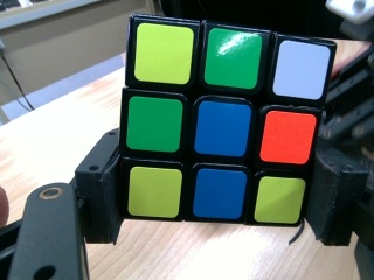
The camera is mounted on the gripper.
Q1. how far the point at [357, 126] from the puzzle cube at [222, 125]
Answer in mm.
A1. around 128mm

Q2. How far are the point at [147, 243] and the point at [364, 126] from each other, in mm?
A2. around 171mm

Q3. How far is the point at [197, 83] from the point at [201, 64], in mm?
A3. around 6mm

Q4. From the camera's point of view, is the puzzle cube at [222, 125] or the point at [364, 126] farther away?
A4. the point at [364, 126]

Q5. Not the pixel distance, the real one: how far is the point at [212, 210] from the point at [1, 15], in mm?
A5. around 1605mm

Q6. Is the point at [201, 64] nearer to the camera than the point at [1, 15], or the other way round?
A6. the point at [201, 64]

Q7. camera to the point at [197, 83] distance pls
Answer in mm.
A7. around 76mm

